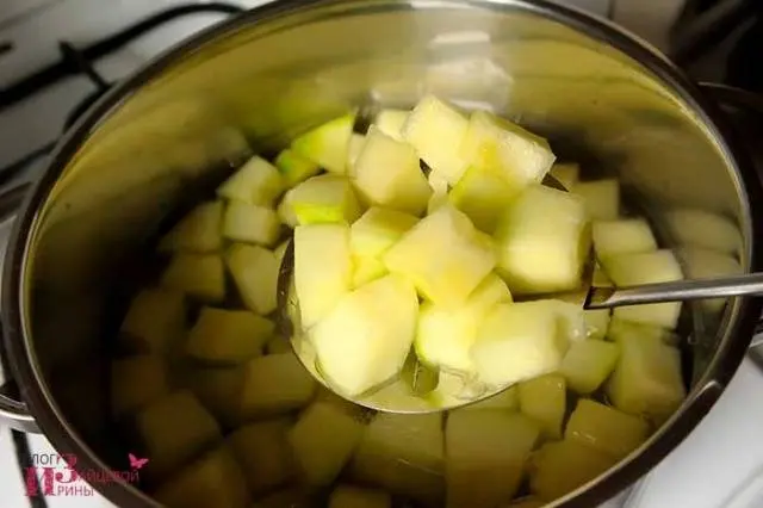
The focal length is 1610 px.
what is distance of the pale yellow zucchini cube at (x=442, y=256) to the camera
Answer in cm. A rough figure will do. 36 centimetres
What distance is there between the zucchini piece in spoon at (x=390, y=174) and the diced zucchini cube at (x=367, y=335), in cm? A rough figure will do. 5 centimetres
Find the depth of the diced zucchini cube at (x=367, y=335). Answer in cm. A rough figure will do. 37 centimetres
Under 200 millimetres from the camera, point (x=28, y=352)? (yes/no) no
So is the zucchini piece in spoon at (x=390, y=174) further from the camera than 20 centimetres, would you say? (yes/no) yes
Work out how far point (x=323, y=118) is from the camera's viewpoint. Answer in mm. 444 millimetres
